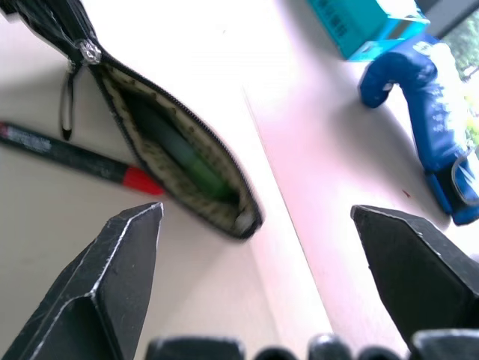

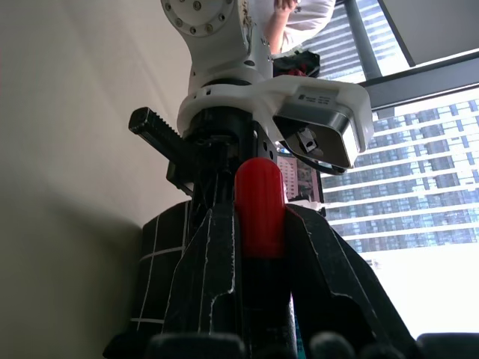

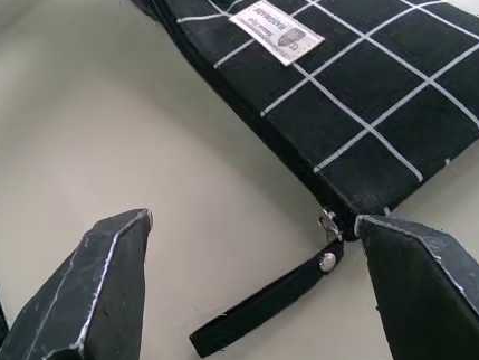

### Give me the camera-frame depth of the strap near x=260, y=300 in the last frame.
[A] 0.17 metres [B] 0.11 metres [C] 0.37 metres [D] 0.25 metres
A

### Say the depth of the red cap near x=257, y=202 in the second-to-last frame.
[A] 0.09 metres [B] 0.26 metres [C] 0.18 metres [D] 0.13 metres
A

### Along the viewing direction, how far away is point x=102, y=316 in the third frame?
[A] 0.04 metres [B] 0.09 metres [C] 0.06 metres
C

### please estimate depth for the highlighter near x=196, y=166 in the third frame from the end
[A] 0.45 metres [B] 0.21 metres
B

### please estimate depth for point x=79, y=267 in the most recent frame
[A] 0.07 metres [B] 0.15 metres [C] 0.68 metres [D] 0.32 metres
A

